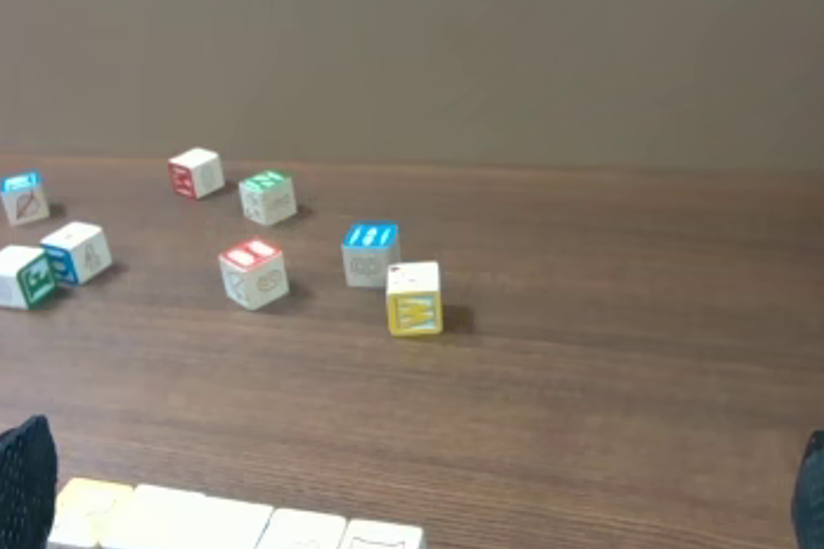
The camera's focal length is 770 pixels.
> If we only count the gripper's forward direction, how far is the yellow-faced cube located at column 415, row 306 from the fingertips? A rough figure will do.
about 29 cm
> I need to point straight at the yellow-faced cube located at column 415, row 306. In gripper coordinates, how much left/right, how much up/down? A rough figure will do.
left by 1 cm; down by 17 cm
